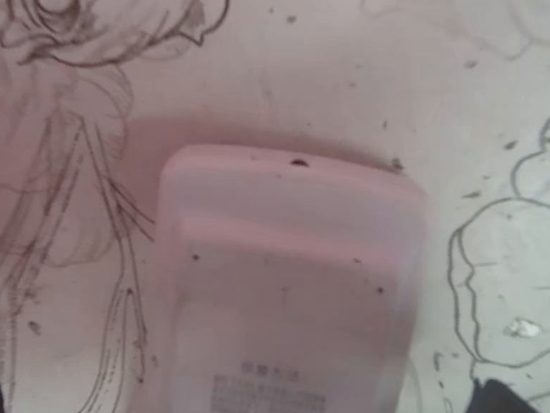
Query: Where along the depth axis is the spot at pixel (126, 216), counting from the camera?
Result: 0.113 m.
Query: What distance is the spot at pixel (519, 171) from the camera at?
Result: 0.106 m.
Query: How far does the spot at pixel (222, 336) lie from the point of view of this shot?
Result: 0.105 m.
Query: Range to the spot at pixel (345, 379)?
Result: 0.107 m.
Query: Next, the distance between the spot at pixel (508, 289) and the spot at pixel (116, 8).
Result: 0.104 m.
Query: How far does the camera sit from the spot at pixel (403, 233)?
Result: 0.095 m.
Query: What's the camera's distance to the spot at pixel (508, 289)?
Result: 0.116 m.
Query: For this image, determine the depth of the spot at pixel (116, 8).
Result: 0.096 m.
